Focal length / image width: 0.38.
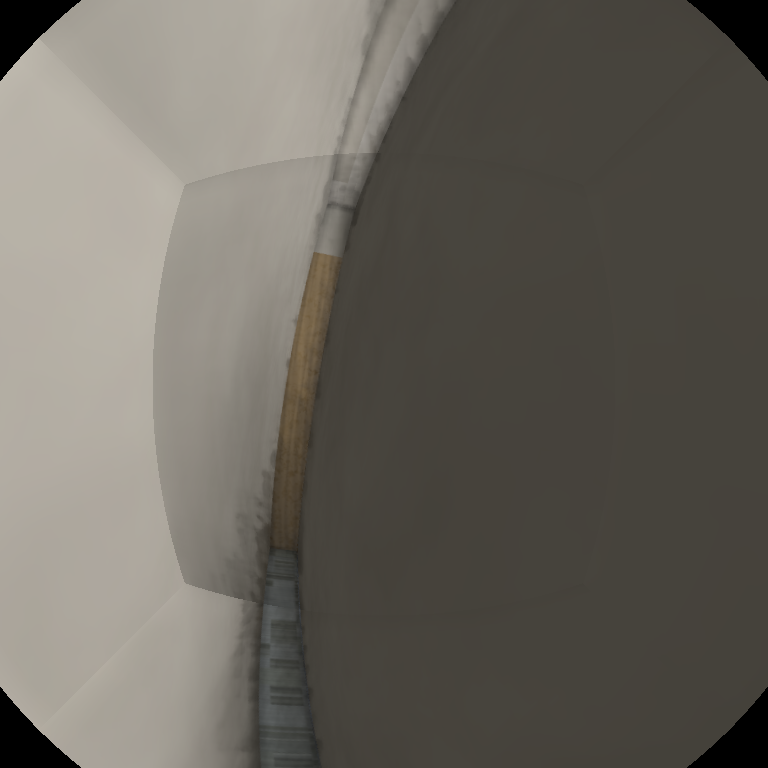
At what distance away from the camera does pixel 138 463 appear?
136 mm

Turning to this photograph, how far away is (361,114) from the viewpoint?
37.01 inches

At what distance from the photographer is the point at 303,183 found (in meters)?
0.56

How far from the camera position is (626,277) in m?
0.08

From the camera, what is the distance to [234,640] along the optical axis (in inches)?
15.43

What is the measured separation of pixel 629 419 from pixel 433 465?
145 millimetres

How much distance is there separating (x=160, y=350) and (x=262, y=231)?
27.8cm

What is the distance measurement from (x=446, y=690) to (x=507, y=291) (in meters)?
0.25

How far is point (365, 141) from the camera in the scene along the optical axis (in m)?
1.13

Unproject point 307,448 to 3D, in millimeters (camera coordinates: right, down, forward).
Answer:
(-498, 420, 1845)

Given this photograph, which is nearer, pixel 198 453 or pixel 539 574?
pixel 539 574

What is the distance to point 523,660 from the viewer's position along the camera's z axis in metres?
0.08

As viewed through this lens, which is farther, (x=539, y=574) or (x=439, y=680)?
(x=439, y=680)

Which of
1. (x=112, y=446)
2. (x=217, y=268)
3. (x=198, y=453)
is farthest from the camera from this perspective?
(x=198, y=453)

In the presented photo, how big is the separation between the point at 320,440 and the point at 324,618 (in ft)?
2.08

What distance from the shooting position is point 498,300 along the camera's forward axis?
0.516 ft

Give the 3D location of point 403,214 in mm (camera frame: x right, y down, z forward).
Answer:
(31, -269, 414)

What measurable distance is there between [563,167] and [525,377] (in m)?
0.12

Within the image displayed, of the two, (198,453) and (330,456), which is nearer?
(198,453)

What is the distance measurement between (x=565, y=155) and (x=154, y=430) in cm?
30.2

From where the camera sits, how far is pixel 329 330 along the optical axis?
1.59 meters

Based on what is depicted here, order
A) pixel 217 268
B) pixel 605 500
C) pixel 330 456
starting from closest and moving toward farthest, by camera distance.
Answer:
pixel 605 500
pixel 217 268
pixel 330 456

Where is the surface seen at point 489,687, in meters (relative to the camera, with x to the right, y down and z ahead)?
(0.053, 0.152, 0.084)
